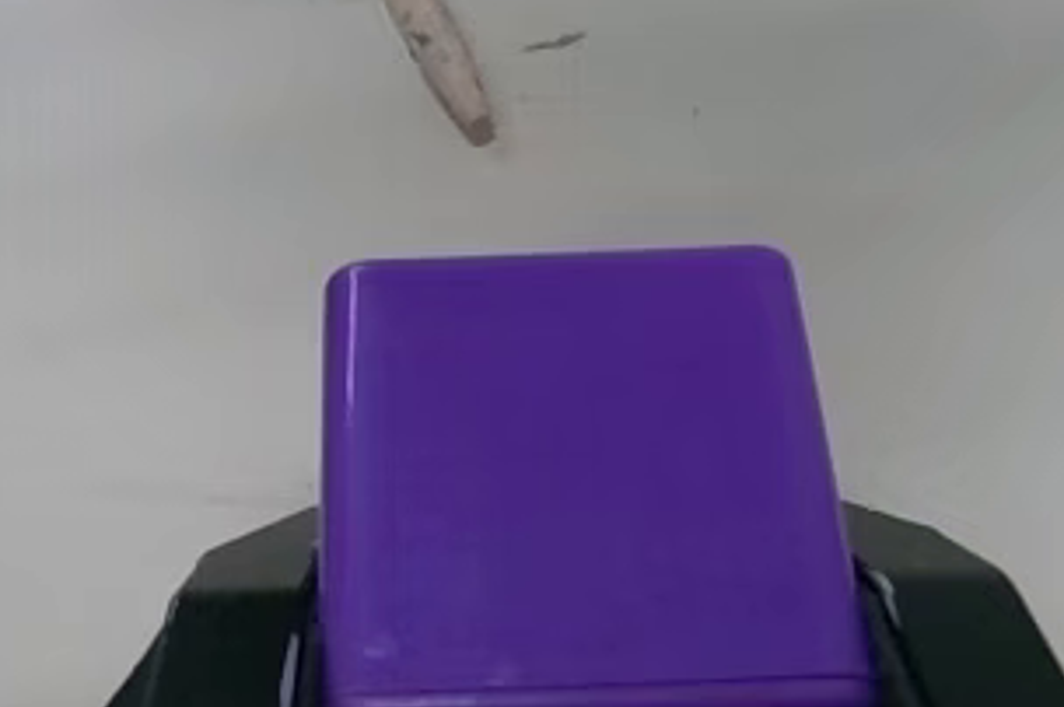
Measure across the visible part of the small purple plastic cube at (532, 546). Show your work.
Real span ≈ 2.9 cm
Endpoints: (321, 555), (846, 534)
Span in the image = √((846 − 321)² + (555 − 534)²) = 525 px
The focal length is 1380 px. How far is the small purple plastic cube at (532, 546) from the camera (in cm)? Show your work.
Depth = focal length × real span / span in the image = 1380 × 2.9 / 525 = 7.6 cm
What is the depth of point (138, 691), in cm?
6.9
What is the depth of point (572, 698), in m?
0.071
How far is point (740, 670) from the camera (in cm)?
7.1
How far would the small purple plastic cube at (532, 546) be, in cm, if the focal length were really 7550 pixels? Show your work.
Depth = focal length × real span / span in the image = 7550 × 2.9 / 525 = 41.7 cm
